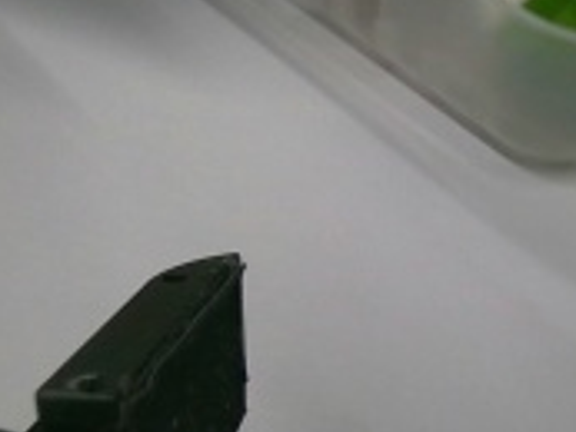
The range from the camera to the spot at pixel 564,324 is 0.173 metres.
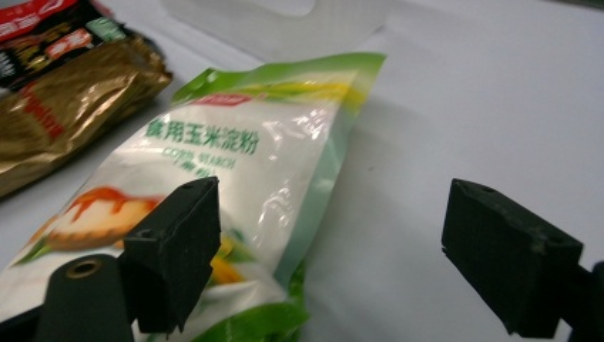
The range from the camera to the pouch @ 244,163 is 0.146 metres.
